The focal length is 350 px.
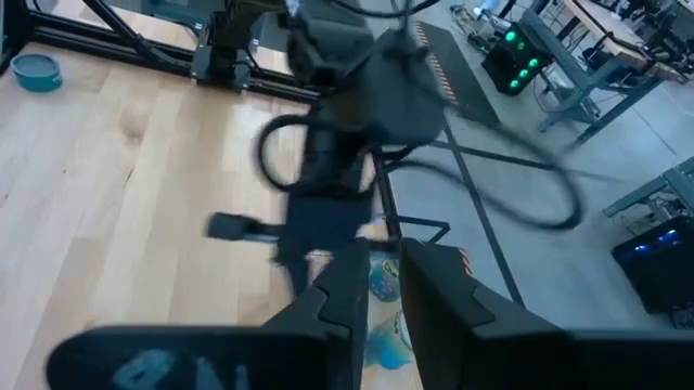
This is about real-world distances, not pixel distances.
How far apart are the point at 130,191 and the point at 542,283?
2.155 m

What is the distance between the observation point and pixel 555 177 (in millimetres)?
2822

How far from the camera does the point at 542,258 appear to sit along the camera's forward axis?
2164mm

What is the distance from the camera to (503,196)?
2.400 meters

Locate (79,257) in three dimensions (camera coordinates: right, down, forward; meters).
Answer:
(-0.376, 0.090, 0.490)

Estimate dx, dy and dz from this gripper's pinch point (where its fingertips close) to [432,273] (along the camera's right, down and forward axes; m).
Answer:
(0.008, -0.001, -0.031)

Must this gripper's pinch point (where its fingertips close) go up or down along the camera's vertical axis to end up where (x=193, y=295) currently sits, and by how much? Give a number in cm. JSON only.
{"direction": "down", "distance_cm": 13.2}

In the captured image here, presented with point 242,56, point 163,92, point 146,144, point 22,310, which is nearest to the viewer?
point 22,310

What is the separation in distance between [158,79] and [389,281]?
0.630m

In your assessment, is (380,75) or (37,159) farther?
(37,159)

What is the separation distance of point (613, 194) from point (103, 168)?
362.5 centimetres

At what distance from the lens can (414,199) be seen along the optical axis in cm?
205.9

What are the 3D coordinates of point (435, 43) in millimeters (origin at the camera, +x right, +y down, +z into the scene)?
(889, -1499, 3504)

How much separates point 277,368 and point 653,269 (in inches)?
119.65

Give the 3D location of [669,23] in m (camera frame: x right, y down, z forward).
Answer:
(2.410, -1.270, 2.604)

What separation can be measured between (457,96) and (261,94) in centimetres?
252.2

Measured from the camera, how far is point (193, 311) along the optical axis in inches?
19.83

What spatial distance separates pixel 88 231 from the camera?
20.25 inches

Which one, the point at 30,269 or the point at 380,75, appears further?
the point at 30,269

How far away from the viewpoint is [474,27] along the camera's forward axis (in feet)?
13.277

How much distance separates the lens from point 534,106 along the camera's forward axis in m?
3.442

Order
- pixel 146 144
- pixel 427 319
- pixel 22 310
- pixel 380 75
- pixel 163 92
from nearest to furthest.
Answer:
pixel 427 319, pixel 380 75, pixel 22 310, pixel 146 144, pixel 163 92

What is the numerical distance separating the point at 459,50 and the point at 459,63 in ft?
0.975

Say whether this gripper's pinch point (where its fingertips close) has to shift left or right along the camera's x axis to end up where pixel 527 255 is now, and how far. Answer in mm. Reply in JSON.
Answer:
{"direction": "right", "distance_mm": 1094}

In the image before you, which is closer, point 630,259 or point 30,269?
point 30,269

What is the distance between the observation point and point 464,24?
413.1cm

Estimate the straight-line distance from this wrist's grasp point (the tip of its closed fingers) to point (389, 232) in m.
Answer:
0.620
